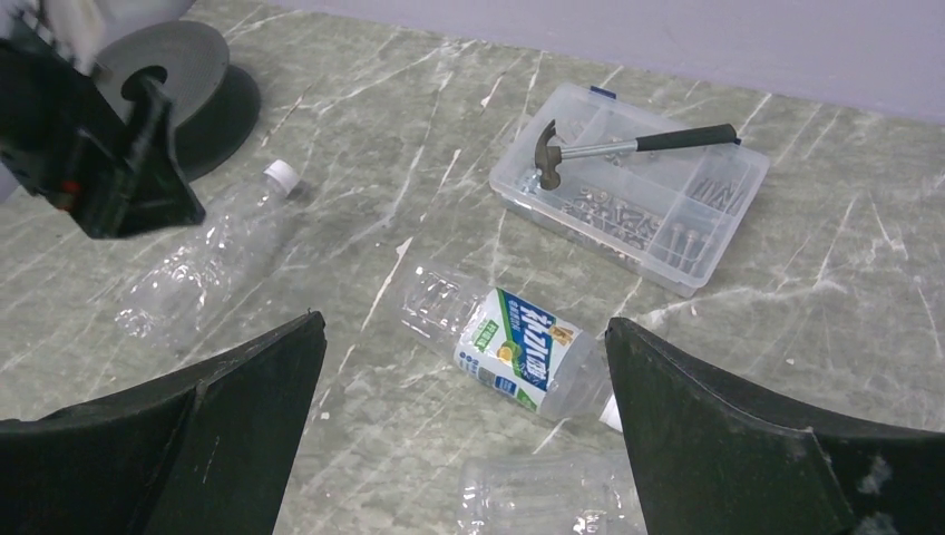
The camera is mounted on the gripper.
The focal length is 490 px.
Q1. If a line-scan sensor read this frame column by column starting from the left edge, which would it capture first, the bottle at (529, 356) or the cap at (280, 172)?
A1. the cap

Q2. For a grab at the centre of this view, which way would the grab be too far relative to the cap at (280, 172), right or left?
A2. right

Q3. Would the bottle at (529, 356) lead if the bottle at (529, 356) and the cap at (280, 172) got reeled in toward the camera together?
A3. yes

